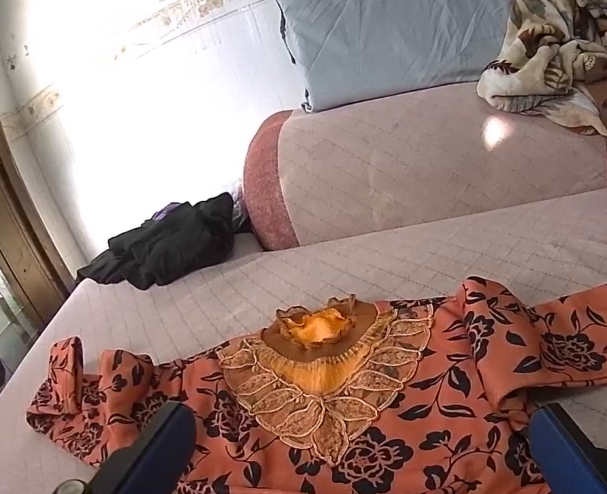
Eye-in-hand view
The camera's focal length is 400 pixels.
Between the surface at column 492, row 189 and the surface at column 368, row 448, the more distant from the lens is the surface at column 492, row 189.
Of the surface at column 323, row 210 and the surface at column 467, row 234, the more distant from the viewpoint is the surface at column 323, row 210.
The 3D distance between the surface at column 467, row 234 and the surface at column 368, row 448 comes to 38.0 cm.
